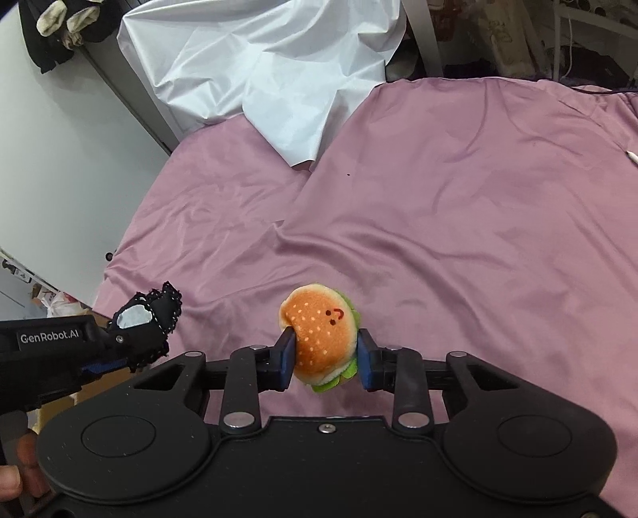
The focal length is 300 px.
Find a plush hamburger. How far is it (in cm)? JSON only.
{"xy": [324, 320], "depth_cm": 13.1}
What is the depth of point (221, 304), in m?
0.27
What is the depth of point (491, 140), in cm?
24.1
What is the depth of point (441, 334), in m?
0.18
